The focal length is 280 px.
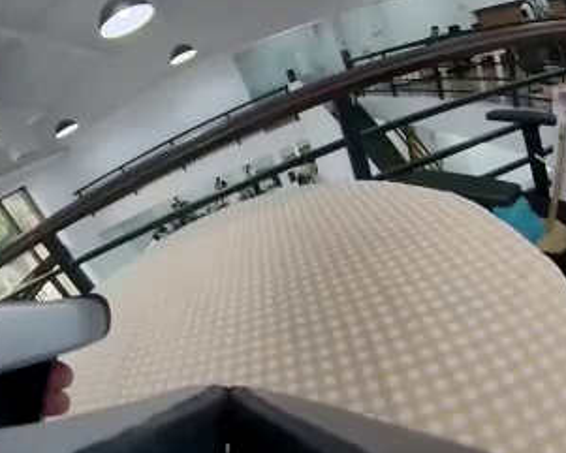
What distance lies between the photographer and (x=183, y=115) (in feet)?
21.419

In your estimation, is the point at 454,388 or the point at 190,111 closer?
the point at 454,388

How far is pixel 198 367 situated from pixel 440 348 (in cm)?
31.1

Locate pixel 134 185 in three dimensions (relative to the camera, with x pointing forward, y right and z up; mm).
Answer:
(996, -569, 169)

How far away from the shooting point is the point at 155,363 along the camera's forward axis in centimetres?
39.2

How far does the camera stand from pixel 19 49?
2876mm

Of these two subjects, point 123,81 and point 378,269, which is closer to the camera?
point 378,269

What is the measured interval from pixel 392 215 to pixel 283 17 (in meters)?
7.345

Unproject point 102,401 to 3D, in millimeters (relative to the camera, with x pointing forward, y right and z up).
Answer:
(343, -279, -281)

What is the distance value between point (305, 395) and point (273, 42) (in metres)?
8.067

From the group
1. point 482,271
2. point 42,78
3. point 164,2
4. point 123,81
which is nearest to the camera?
point 482,271

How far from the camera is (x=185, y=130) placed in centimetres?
667.6

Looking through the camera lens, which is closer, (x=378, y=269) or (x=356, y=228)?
(x=378, y=269)

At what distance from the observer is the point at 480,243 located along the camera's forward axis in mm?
387

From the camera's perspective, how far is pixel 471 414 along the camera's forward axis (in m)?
0.210

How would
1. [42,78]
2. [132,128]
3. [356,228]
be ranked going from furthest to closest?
1. [132,128]
2. [42,78]
3. [356,228]

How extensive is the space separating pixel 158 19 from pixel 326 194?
6644 millimetres

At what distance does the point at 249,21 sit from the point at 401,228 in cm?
720.6

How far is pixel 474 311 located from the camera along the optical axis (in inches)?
11.85

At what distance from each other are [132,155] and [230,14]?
164.32 inches

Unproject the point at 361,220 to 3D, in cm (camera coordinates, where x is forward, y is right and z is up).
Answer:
(55.5, 15.4, 1.2)

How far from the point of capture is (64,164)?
6.208m

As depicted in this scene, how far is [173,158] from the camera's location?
97.3cm
